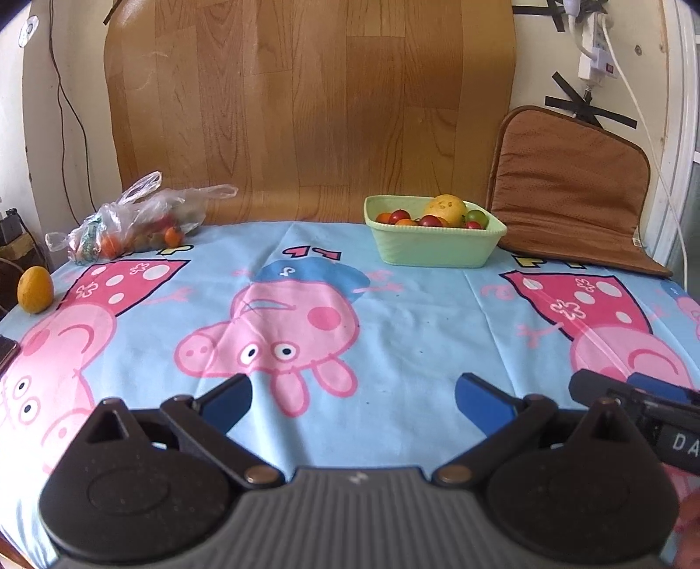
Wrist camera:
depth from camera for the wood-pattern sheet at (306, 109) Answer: 46 cm
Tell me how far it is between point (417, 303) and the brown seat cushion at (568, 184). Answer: 42 cm
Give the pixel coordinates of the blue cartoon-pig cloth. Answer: (393, 332)
